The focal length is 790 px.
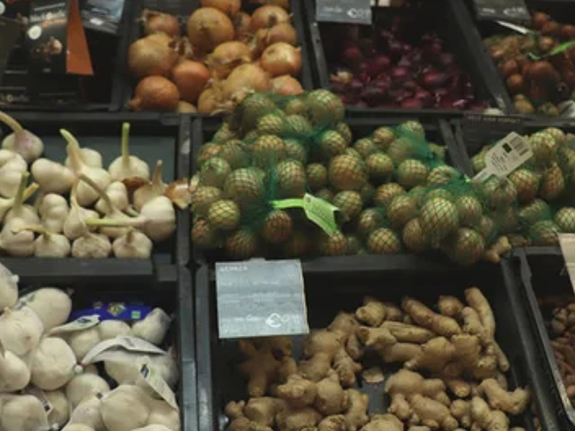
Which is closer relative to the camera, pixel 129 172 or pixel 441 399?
pixel 441 399

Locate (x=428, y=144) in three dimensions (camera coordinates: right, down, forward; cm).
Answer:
(42, -21, 232)

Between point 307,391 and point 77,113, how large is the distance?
4.00ft

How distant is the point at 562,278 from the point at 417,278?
410mm

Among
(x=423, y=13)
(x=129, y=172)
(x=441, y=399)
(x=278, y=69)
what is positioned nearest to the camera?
(x=441, y=399)

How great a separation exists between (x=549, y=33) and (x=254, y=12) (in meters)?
1.18

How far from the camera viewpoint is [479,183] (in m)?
2.10

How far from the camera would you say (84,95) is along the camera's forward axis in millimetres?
2561

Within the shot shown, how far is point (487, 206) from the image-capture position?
2058 millimetres

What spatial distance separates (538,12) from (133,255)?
81.5 inches

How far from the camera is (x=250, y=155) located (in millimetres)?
2140

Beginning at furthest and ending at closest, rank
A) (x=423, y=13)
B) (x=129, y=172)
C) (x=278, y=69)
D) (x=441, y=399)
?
(x=423, y=13) → (x=278, y=69) → (x=129, y=172) → (x=441, y=399)

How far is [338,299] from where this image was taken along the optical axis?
6.91ft

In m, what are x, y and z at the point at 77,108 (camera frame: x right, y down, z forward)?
(-0.65, -0.33, 2.52)

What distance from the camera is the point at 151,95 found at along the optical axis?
8.42ft

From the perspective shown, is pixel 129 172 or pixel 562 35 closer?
pixel 129 172

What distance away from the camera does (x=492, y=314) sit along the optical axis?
80.4 inches

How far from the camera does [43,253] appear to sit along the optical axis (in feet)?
6.56

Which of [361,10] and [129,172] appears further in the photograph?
[361,10]

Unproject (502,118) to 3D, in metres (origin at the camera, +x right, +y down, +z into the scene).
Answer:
(0.68, -0.31, 2.47)

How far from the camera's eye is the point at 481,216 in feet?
6.55

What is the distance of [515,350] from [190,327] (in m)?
0.80

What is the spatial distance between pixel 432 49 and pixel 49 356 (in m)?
1.98
